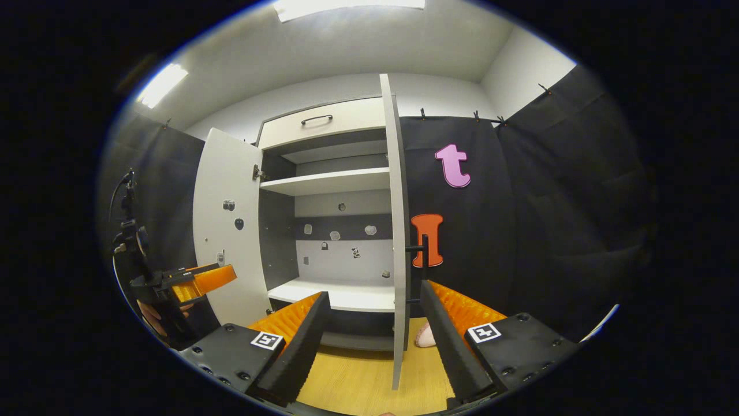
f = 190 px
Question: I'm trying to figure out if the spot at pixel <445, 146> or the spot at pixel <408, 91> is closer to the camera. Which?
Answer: The spot at pixel <445, 146>.

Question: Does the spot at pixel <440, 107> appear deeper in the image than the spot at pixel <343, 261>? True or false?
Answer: True.

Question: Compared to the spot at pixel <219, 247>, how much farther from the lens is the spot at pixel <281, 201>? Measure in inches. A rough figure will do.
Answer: 11 inches.

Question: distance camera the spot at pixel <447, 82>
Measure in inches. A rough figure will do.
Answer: 43 inches.

